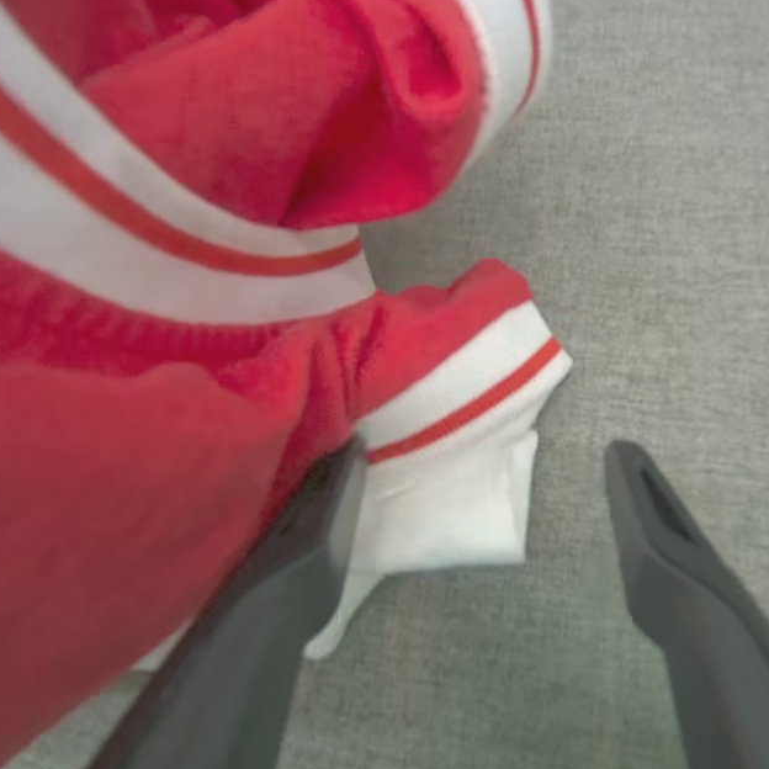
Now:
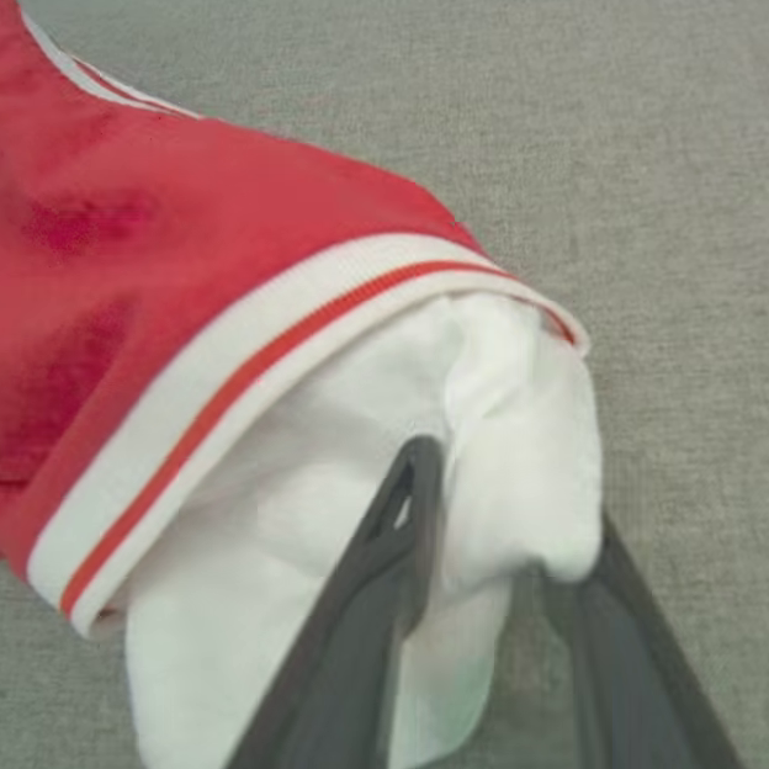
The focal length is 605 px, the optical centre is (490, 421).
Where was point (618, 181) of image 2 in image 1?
out of view
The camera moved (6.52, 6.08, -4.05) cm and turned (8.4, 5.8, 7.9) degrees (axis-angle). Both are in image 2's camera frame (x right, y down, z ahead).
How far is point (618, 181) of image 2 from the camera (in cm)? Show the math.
Match in image 1: out of view, so can't triangulate
Estimated depth ≈ 16.8 cm
